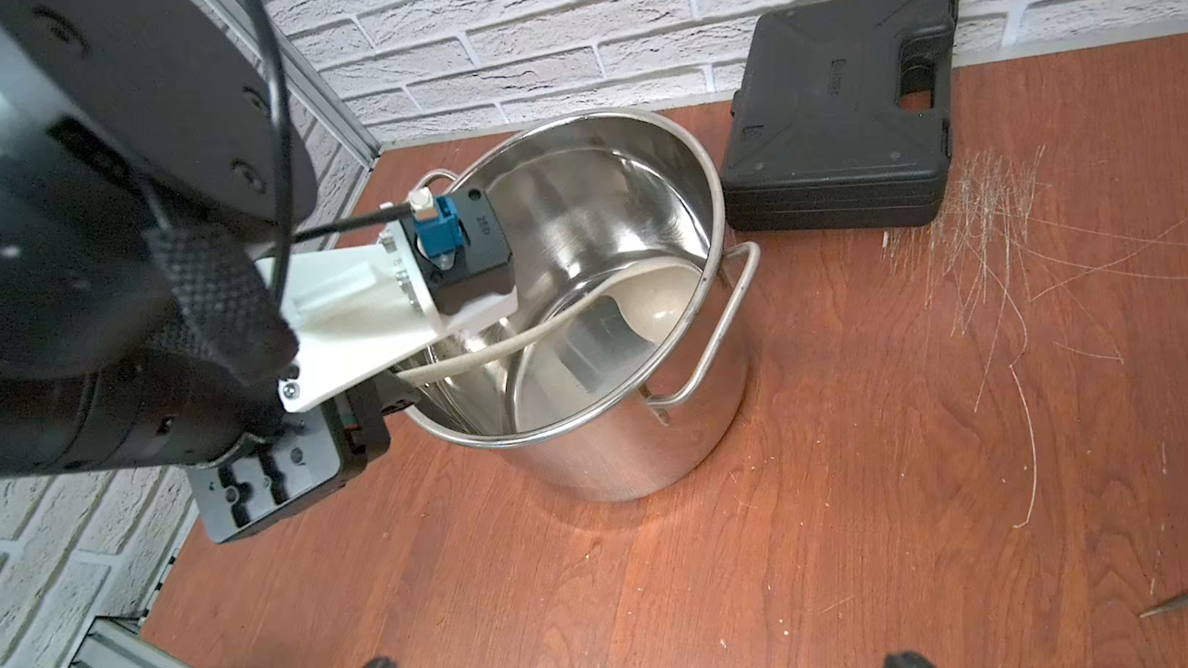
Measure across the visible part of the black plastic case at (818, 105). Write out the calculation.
Actual size ≈ 19.0 cm
Endpoints: (732, 107), (949, 102)
Size in pixels = √((949 - 732)² + (107 - 102)²) = 217 px
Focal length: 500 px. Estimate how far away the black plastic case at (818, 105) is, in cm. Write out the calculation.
Depth = focal length × actual size / size in pixels = 500 × 19.0 / 217 = 43.8 cm
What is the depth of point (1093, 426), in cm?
34.4
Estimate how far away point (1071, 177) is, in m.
0.418
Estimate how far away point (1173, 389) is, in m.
0.338
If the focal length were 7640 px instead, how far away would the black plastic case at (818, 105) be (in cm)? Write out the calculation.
Depth = focal length × actual size / size in pixels = 7640 × 19.0 / 217 = 668.9 cm
